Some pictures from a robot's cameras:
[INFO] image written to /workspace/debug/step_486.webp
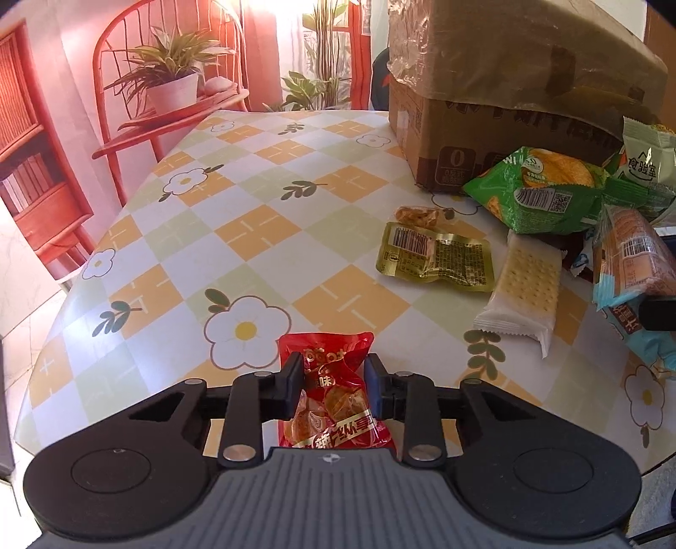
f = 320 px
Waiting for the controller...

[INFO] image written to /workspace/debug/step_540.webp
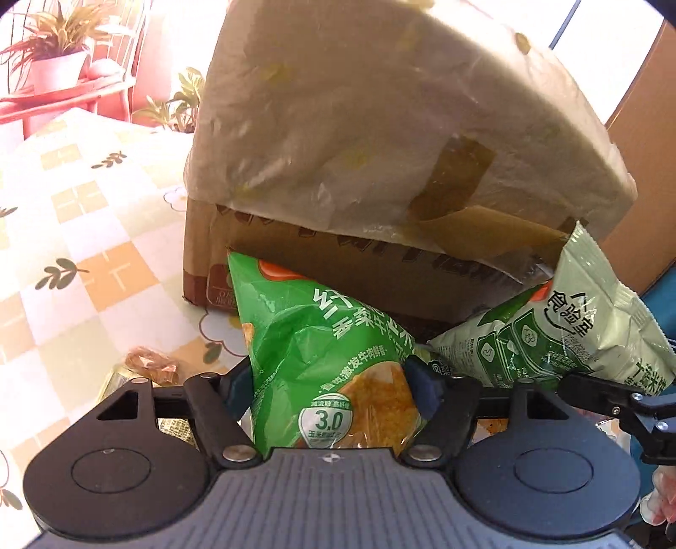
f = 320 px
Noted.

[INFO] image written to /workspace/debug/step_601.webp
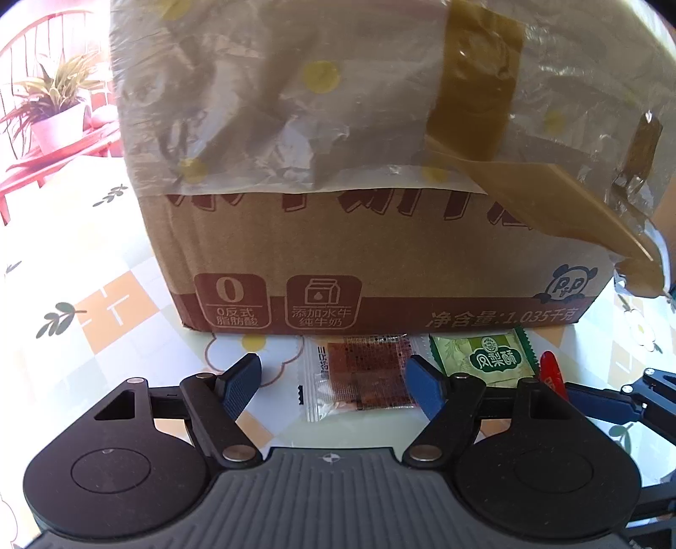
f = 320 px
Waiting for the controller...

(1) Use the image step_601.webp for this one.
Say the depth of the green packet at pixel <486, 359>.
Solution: 6.4 inches
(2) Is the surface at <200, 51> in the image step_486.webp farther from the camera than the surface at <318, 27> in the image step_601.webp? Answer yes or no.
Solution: yes
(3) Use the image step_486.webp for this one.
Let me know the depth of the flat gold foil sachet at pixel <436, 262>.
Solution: 8.8 inches
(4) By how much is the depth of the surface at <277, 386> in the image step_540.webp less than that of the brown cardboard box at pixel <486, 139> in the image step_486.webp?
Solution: 5.2 inches
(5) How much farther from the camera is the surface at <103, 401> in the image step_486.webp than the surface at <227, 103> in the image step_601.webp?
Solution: 3.0 inches
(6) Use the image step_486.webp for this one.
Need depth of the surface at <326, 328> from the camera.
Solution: 7.7 inches
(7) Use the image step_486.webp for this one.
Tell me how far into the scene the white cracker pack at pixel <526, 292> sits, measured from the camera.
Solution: 7.2 inches
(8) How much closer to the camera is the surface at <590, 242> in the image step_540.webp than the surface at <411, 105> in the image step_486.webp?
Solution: 6.4 inches
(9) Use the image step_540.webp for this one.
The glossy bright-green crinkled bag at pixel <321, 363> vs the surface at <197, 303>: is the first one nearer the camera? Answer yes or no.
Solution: yes
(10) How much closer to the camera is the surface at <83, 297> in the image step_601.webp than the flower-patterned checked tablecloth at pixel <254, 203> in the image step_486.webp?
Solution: 4.3 inches
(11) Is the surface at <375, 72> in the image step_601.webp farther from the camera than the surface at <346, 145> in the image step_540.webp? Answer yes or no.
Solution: no
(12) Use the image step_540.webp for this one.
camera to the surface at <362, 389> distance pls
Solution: 4.2 inches
